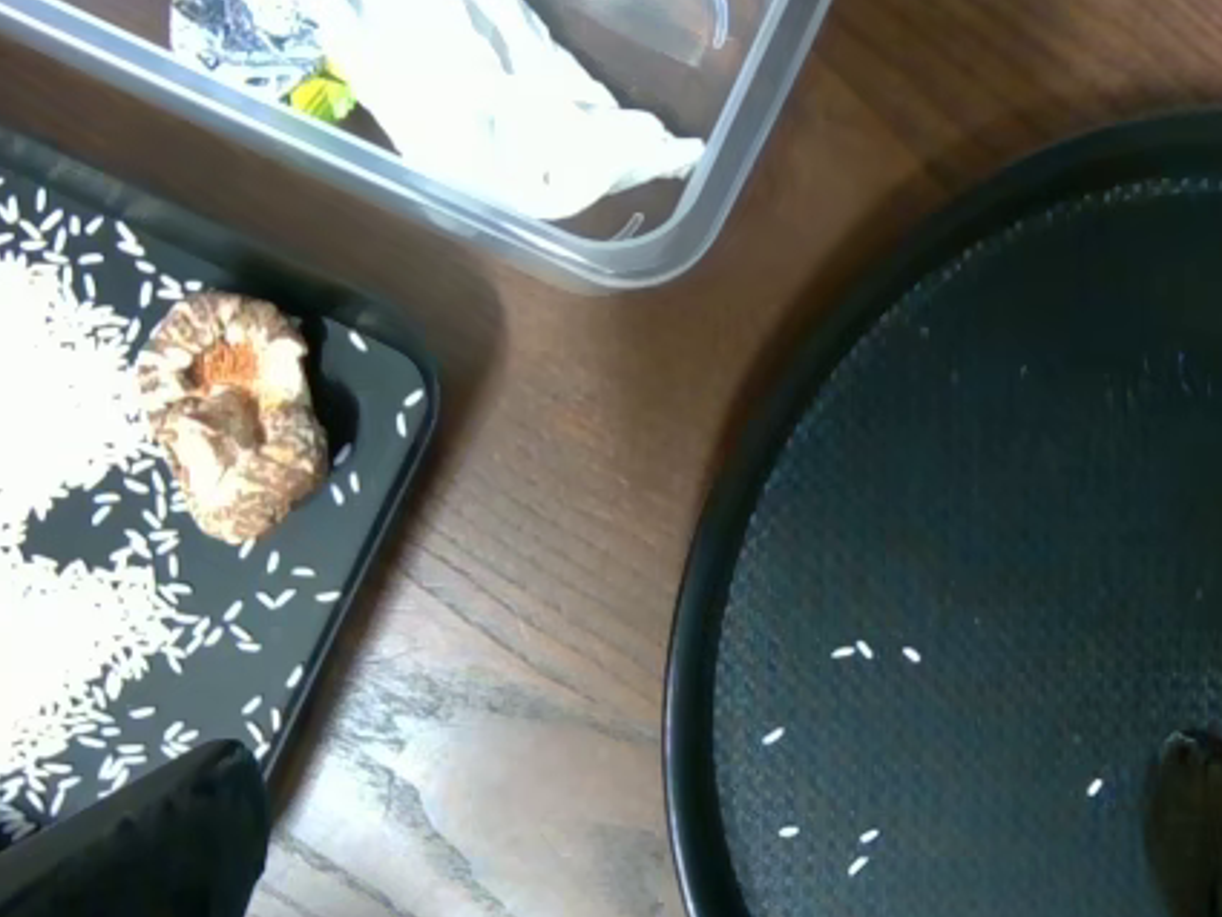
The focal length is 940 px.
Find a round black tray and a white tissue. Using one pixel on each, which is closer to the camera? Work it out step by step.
Round black tray: at (1042, 487), depth ≈ 28.5 cm
White tissue: at (501, 119), depth ≈ 24.4 cm
Comparison: 24.4 < 28.5
Closer to the camera: white tissue
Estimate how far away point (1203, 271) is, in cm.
29.2
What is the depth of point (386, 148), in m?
0.26
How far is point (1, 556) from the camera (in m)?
0.25
